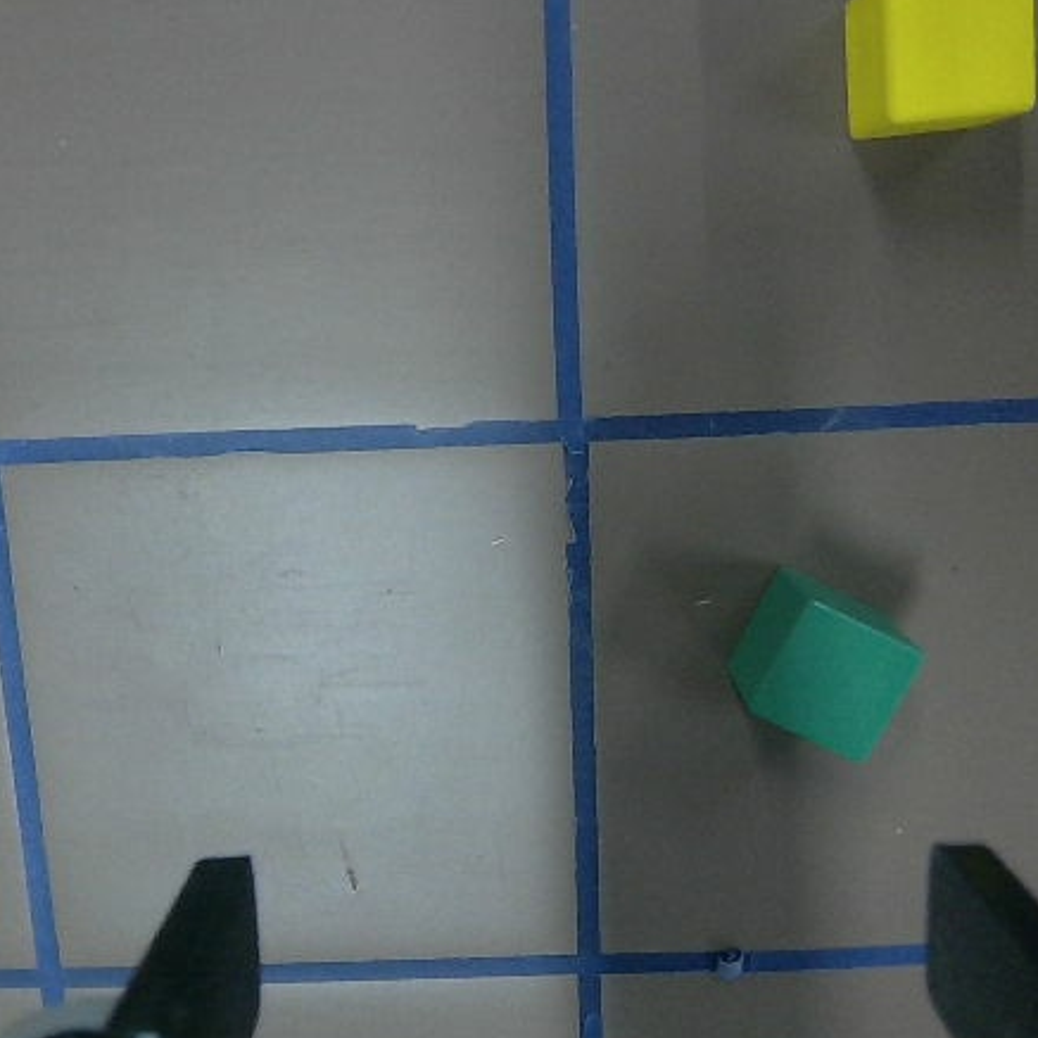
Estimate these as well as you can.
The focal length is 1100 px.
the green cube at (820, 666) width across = 6 centimetres
